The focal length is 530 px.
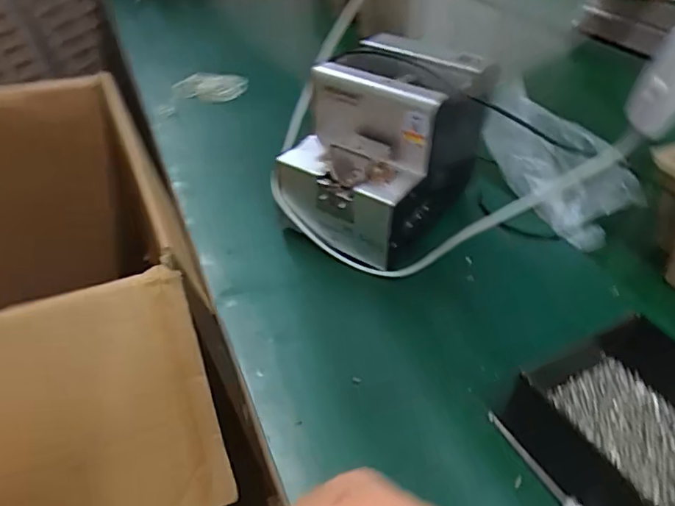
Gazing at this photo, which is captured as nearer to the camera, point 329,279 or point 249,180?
point 329,279

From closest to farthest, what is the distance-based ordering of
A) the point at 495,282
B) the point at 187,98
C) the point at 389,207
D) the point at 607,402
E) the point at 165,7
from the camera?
the point at 607,402 < the point at 389,207 < the point at 495,282 < the point at 187,98 < the point at 165,7

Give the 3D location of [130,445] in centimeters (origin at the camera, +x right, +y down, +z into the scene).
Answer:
(-14.3, 13.3, 36.9)

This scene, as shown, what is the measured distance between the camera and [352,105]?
1.491 ft

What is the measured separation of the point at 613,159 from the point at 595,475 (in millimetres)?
300

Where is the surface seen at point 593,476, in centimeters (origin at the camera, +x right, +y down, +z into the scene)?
(15.7, 13.7, 32.6)

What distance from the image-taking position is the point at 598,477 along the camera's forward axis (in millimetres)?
325

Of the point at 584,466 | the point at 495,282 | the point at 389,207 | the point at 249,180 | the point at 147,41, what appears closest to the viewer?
the point at 584,466

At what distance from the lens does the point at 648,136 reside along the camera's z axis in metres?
0.31

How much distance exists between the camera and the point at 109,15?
134.3 cm

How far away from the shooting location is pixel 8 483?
0.34m

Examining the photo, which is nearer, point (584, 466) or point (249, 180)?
point (584, 466)

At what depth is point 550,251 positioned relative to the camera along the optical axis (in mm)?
501

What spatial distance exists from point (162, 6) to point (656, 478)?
122.3cm

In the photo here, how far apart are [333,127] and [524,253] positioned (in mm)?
210

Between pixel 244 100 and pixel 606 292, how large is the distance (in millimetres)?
506

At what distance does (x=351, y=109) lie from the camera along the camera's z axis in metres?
0.45

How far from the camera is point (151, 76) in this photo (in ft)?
4.56

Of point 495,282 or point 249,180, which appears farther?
point 249,180

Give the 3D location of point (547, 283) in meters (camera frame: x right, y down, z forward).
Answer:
(0.188, 0.027, 0.478)

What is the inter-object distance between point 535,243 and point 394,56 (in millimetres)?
215

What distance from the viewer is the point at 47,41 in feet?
4.37

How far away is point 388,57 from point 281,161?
129 mm
